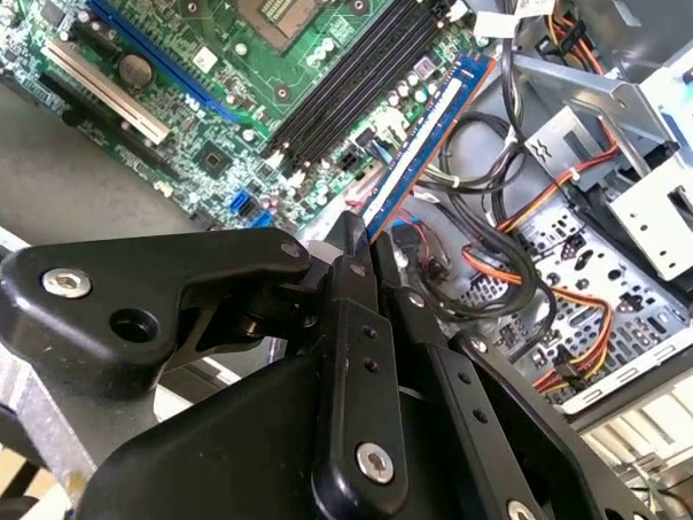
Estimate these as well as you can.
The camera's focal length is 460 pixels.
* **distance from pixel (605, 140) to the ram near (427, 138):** 22 centimetres
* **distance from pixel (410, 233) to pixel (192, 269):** 26 centimetres
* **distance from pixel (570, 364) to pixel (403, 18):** 24 centimetres
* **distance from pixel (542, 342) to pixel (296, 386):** 28 centimetres
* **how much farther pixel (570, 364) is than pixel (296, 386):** 18 centimetres
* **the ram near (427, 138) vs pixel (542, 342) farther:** pixel (542, 342)
